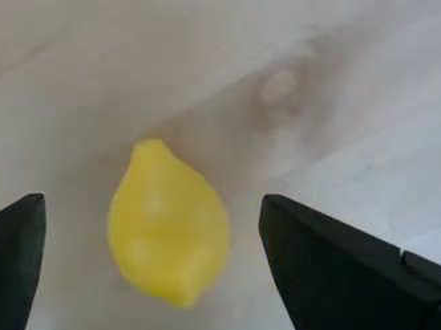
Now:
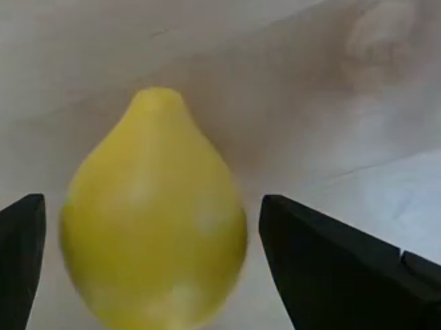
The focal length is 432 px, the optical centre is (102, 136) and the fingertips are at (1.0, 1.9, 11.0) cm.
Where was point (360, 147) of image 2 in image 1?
[285, 159]
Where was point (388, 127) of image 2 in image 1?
[298, 145]
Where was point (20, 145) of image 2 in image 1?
[62, 193]
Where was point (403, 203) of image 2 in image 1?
[319, 191]
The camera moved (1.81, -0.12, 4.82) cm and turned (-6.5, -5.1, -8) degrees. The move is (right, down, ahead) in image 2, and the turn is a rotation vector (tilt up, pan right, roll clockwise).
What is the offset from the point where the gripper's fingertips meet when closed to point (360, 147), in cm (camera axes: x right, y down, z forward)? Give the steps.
Same point in image 1: (285, 159)
Lens distortion: small
Corrected for the turn = (285, 159) rotated by (6.5, 5.1, 8) degrees = (330, 139)
Parallax in x = 330 - 360 = -30 px
Pixels from centre = 330 - 102 = 228 px
Depth = (focal length * move right - pixels from centre * move ahead) / parallax = (432 * 1.81 - 228 * 4.82) / (-30) = (781.92 - 1098.96) / (-30) = -317.04 / (-30) = 10.6 cm
Right of the camera = (x - centre x) * depth / focal length = (360 - 102) * 10.6 / 432 = 6.3 cm
Down from the camera = (y - centre y) * depth / focal length = (147 - 136) * 10.6 / 432 = 0.3 cm
From the fingertips = (right, down, depth) - fingertips = (6.3, 0.3, 10.6) - (1.0, 1.9, 11.0) = (5.3, -1.6, -0.4) cm
Would the fingertips close on that exact spot? no
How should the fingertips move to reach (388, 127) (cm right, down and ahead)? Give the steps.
Same point in image 1: (298, 145)
Lens distortion: small
Corrected for the turn = (298, 145) rotated by (6.5, 5.1, 8) degrees = (347, 127)
Parallax in x = 347 - 388 = -41 px
Pixels from centre = 347 - 102 = 245 px
Depth = (focal length * move right - pixels from centre * move ahead) / parallax = (432 * 1.81 - 245 * 4.82) / (-41) = (781.92 - 1180.9) / (-41) = -398.98 / (-41) = 9.7 cm
Right of the camera = (x - centre x) * depth / focal length = (388 - 102) * 9.7 / 432 = 6.4 cm
Down from the camera = (y - centre y) * depth / focal length = (127 - 136) * 9.7 / 432 = -0.2 cm
From the fingertips = (right, down, depth) - fingertips = (6.4, -0.2, 9.7) - (1.0, 1.9, 11.0) = (5.4, -2.1, -1.3) cm
Would the fingertips close on that exact spot? no
